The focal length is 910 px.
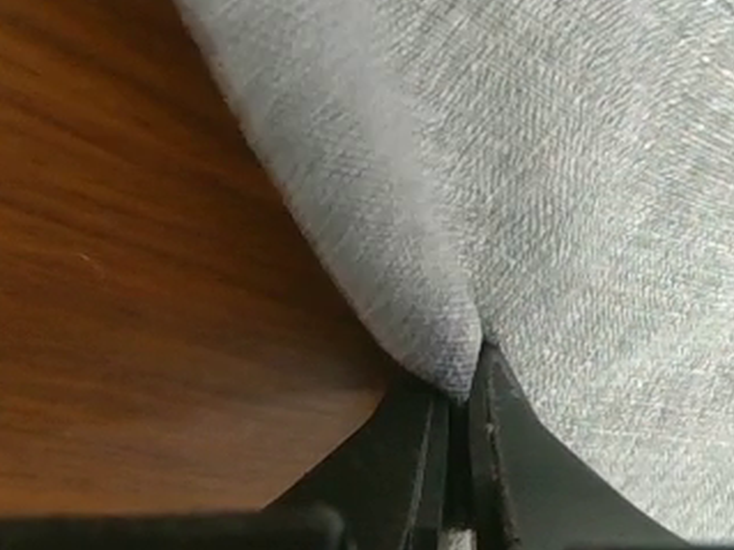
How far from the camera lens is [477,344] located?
143mm

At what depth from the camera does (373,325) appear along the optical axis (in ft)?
0.450

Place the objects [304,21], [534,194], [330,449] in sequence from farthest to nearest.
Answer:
[330,449]
[534,194]
[304,21]

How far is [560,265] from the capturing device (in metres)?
0.145

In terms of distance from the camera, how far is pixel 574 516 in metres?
0.079

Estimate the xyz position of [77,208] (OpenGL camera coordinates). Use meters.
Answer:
(-0.035, 0.008, -0.115)

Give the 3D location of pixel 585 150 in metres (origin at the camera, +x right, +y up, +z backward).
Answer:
(0.033, 0.019, -0.134)

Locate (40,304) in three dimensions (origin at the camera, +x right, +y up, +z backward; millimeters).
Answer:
(-42, -4, -121)

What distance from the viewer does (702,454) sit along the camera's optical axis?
190mm

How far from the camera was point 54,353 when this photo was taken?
0.414ft

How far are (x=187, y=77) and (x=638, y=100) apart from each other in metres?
0.065

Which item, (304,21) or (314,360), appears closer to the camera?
(304,21)

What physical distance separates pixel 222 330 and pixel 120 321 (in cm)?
1.4

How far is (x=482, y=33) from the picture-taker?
0.387 feet

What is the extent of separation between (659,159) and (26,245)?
92 mm

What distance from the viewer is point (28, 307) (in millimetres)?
121

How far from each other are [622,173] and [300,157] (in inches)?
2.06

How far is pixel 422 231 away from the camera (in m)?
0.131

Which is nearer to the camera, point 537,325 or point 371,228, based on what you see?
point 371,228

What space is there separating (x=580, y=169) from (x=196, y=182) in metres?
0.057

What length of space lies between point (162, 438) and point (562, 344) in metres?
0.068

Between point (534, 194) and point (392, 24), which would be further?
point (534, 194)

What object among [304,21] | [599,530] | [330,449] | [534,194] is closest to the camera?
[599,530]
